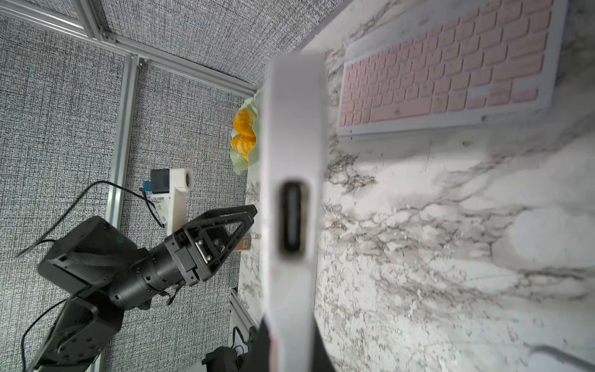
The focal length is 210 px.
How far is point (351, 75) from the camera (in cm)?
37.5
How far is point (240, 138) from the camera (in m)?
0.638
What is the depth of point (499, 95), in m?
0.202
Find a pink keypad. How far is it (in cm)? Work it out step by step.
Location: (414, 79)
Endpoints: (442, 24), (454, 112)
Span in the image = √((454 - 442)² + (112 - 24)²) = 89 px
Physical span ≈ 10.6 cm
Depth = focal length × physical span / span in the image = 210 × 10.6 / 89 = 25.0 cm
